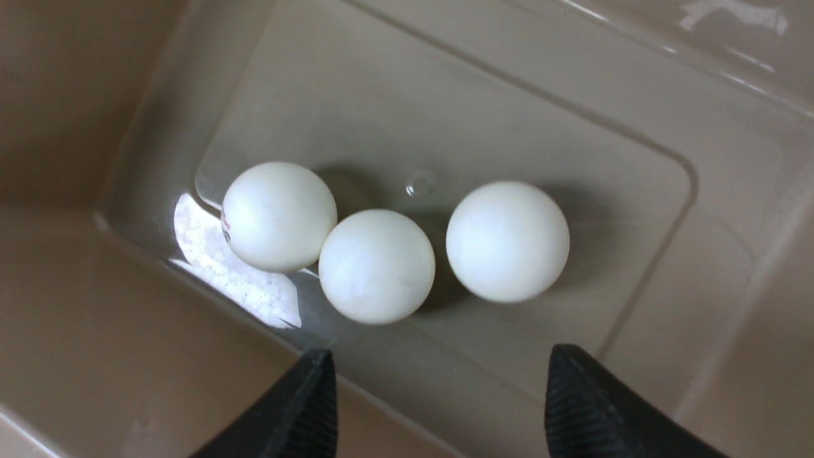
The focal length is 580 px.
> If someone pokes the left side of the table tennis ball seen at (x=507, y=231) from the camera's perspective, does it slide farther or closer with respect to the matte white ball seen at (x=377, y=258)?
Farther.
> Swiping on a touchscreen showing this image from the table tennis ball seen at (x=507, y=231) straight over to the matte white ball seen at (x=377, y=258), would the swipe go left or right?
Left.
